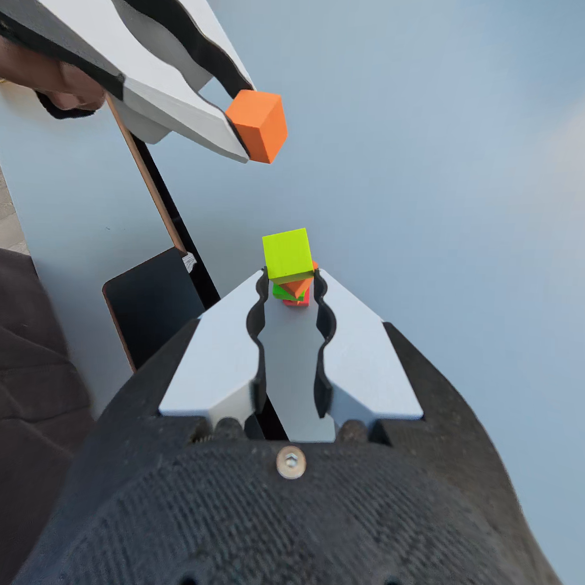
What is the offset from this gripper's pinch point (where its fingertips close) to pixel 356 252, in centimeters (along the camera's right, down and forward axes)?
(6.9, -2.9, 11.6)

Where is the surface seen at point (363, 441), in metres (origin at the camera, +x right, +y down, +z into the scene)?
(0.016, 0.035, 0.057)

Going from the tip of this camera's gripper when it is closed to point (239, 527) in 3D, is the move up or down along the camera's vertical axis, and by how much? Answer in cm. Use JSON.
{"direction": "down", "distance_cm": 5.4}

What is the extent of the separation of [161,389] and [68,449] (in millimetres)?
240

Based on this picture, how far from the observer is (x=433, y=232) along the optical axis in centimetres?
26.7

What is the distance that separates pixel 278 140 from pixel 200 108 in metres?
0.045

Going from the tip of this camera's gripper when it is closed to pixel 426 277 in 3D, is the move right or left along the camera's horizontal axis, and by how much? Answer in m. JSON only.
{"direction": "right", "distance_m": 0.142}

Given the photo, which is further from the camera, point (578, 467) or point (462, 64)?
point (462, 64)

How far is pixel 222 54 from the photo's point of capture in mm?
133

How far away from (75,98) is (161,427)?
196mm

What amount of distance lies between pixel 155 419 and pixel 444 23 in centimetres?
50.2

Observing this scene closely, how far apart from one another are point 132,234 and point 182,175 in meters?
0.093

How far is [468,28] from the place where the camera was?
306 mm

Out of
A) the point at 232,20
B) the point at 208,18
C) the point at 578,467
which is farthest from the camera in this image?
the point at 232,20

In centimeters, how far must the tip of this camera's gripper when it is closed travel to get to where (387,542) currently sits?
12.6

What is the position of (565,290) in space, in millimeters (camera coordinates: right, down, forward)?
(275, -2, 247)

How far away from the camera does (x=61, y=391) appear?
234 mm

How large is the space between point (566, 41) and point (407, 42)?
18.5 centimetres

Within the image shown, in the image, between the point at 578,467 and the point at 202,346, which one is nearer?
the point at 202,346

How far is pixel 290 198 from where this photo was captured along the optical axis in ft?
0.932

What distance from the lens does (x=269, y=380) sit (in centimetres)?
25.1

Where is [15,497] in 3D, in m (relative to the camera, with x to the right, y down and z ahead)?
(-0.195, 0.145, 0.173)

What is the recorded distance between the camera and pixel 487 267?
256 mm

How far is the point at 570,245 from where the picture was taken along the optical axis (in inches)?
10.01

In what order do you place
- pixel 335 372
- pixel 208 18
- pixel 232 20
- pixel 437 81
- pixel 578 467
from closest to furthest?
pixel 335 372 → pixel 208 18 → pixel 578 467 → pixel 437 81 → pixel 232 20

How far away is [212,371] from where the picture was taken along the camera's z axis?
0.073 metres

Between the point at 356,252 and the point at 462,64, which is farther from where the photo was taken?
the point at 462,64
